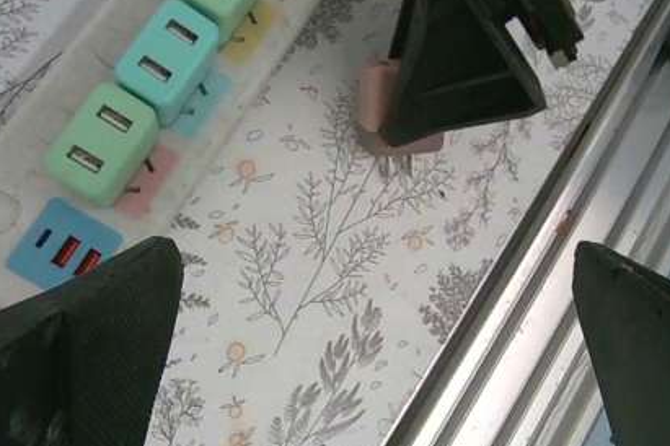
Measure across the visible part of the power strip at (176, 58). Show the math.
True span: about 7.6 cm
Edge pixels: (105, 2), (242, 110)
Span in the image = sqrt((242 - 105)^2 + (110 - 2)^2) = 174 px
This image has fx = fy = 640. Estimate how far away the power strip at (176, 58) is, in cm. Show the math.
Distance = focal length * true span / span in the image = 640 * 7.6 / 174 = 28.0 cm
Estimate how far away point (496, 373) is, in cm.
34.8
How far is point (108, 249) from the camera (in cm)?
26.8
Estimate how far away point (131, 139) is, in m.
0.23
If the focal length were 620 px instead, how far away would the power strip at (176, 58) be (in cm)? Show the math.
Distance = focal length * true span / span in the image = 620 * 7.6 / 174 = 27.1 cm
